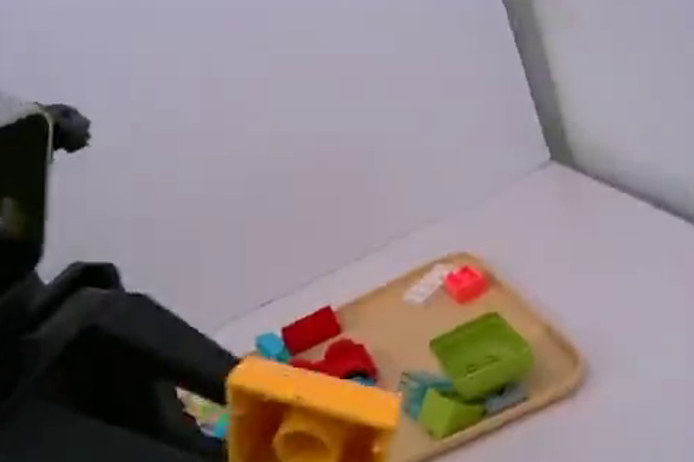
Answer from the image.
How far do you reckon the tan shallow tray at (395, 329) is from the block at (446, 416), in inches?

About 7.0 in

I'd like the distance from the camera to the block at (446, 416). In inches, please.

About 16.9 in

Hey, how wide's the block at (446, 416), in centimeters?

About 3.8 cm

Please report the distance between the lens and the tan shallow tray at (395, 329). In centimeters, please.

About 59.8 cm

